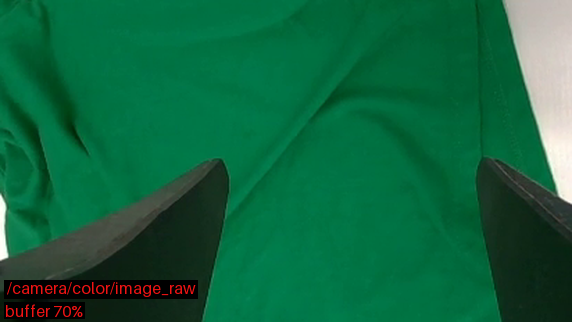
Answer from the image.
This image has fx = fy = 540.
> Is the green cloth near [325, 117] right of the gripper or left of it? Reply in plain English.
Hmm, left.
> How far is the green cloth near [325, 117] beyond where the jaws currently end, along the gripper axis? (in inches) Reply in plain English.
About 6.1 in along the axis.
